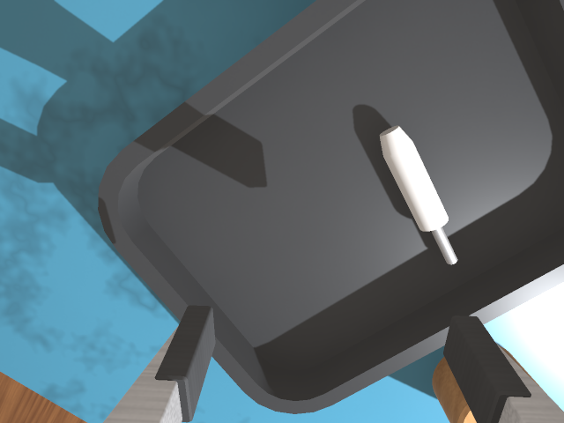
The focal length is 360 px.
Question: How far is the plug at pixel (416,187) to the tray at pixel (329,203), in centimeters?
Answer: 3.1 centimeters.

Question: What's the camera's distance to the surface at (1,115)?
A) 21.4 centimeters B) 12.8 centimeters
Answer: B

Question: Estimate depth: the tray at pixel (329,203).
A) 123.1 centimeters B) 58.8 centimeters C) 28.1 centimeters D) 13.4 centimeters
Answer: D

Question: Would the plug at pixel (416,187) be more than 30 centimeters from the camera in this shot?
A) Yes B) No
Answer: B

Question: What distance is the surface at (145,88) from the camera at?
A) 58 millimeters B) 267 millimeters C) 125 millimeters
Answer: C

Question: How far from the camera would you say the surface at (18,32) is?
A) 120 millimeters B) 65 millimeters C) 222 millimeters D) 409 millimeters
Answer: A

